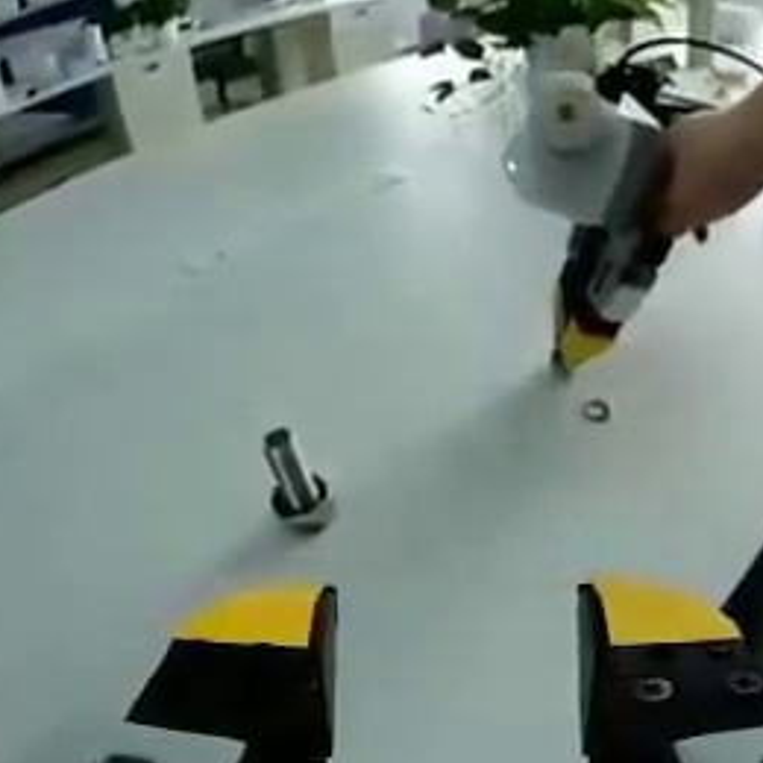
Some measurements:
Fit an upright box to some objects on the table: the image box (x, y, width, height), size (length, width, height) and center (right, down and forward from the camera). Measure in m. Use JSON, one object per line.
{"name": "metal cylinder", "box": [264, 428, 56, 86], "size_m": [0.021, 0.017, 0.065], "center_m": [-0.049, 0.059, 0.349]}

